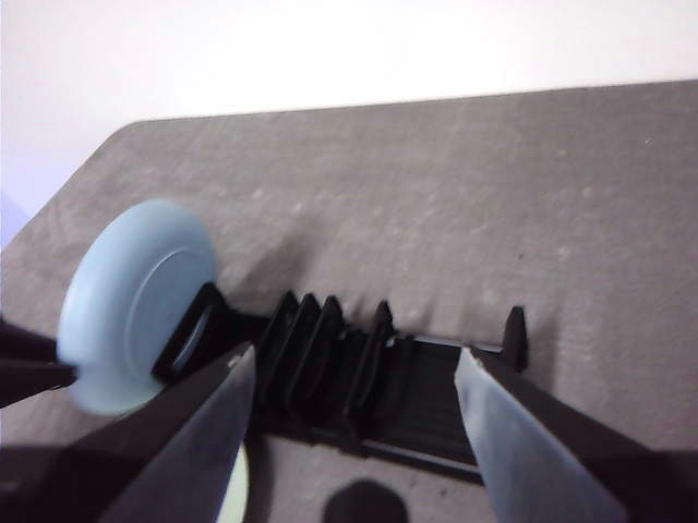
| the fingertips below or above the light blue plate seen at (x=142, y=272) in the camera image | below |
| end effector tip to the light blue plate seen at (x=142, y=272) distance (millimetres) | 311 |
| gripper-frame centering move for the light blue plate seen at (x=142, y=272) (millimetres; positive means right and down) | (-171, 79) |
